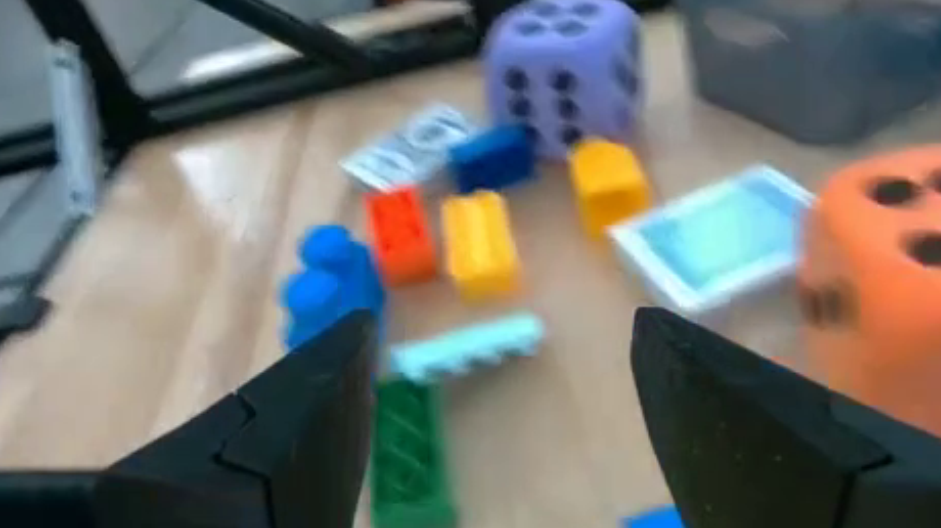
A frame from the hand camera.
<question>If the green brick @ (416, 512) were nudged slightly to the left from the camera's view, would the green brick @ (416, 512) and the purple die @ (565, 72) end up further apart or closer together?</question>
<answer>further apart</answer>
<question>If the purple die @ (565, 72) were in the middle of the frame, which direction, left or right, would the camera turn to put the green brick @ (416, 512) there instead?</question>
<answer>left</answer>
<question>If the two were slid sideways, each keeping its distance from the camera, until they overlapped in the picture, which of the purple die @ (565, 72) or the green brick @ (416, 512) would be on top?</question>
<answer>the green brick</answer>
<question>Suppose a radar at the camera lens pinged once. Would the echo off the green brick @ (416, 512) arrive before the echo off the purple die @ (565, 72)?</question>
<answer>yes</answer>
